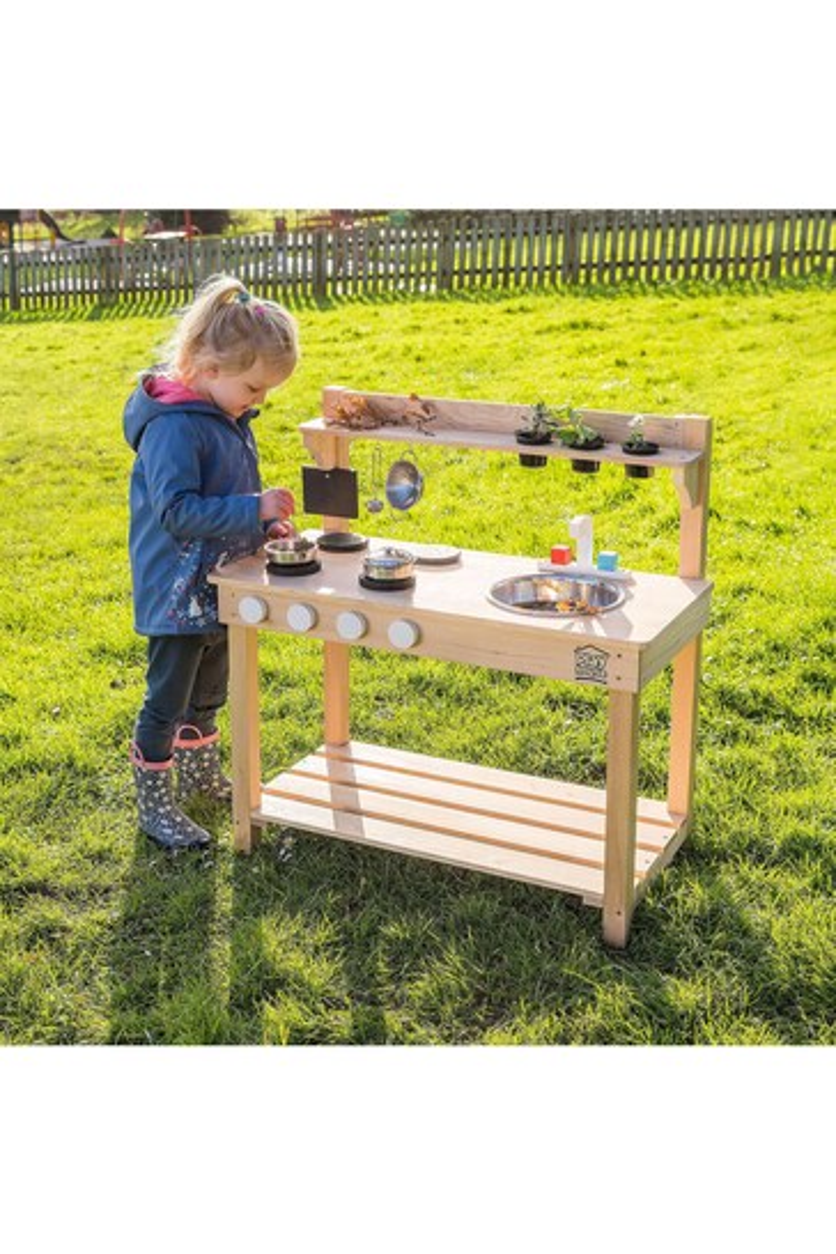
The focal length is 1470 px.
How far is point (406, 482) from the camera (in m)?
4.176
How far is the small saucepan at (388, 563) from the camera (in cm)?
381.2
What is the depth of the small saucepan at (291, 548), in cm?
391.4
